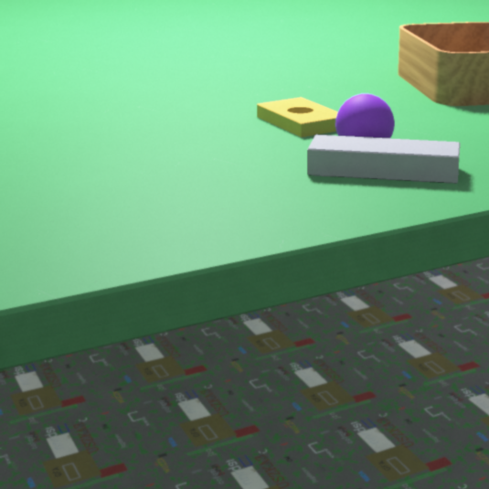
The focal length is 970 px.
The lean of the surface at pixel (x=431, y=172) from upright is 0°.
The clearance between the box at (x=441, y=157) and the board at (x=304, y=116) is 55 millimeters.
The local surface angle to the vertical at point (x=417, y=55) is 0°.
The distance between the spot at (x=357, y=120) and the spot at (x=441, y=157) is 68 millimeters.
